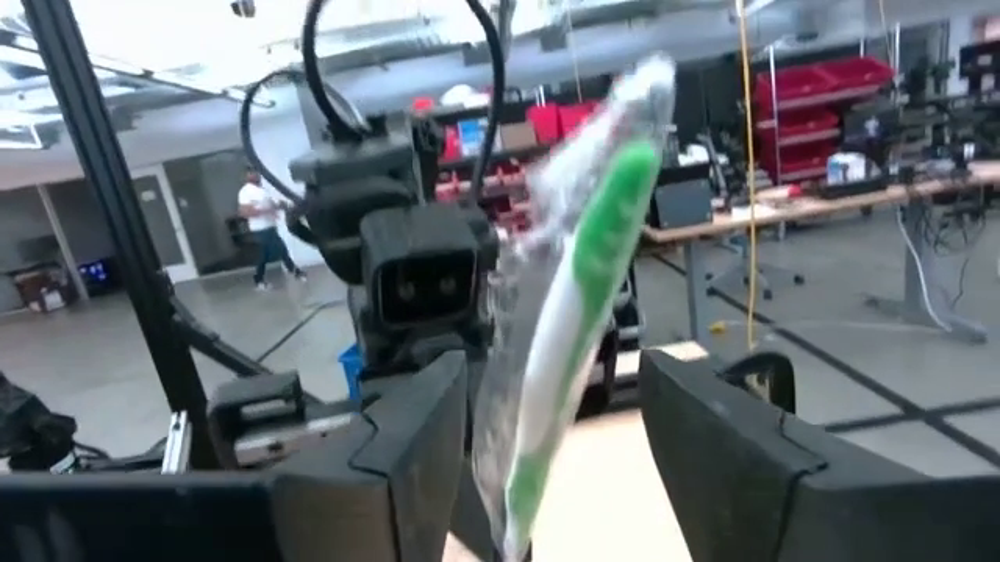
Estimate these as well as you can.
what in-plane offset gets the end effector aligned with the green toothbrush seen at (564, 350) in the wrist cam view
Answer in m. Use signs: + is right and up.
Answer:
[0.002, 0.006]
